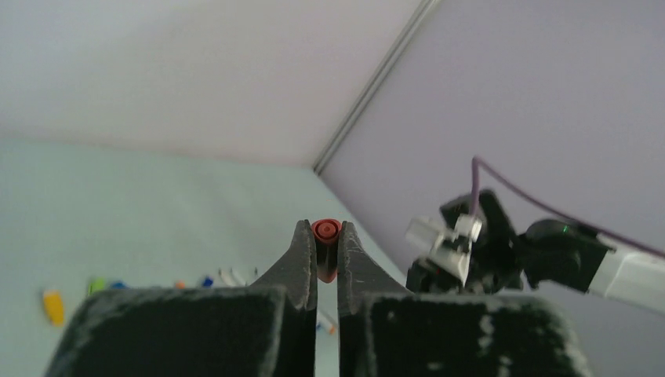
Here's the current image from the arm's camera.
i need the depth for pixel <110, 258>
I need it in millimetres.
435 millimeters

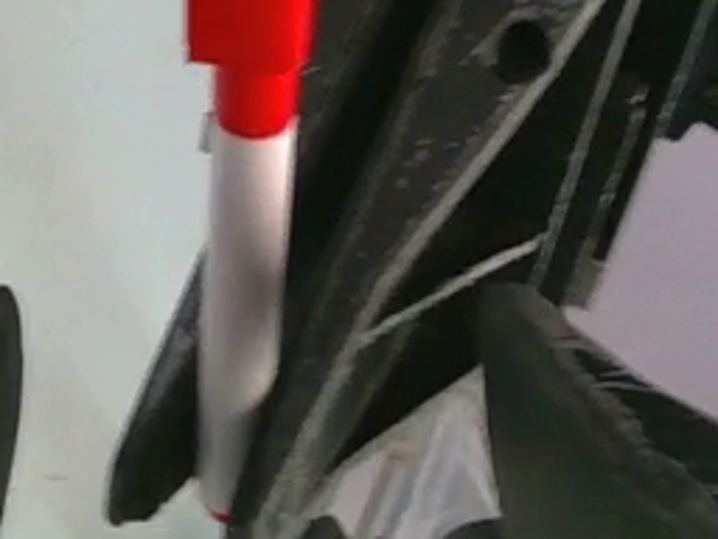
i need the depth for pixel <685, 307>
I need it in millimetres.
711 millimeters

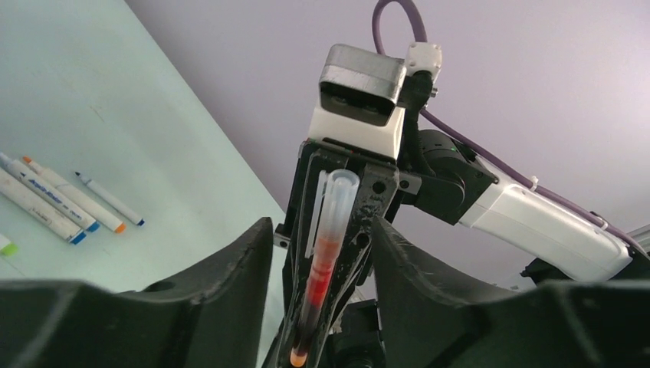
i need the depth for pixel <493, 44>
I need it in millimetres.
573 millimeters

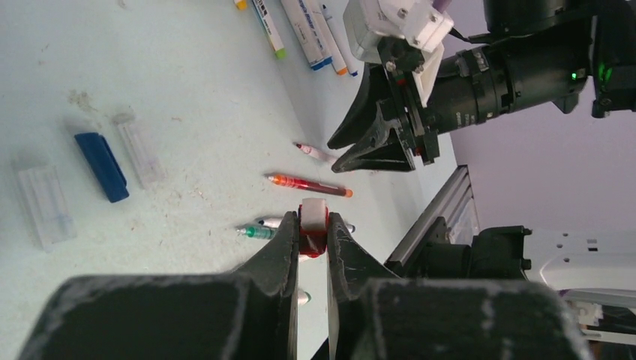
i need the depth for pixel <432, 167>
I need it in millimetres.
583 millimeters

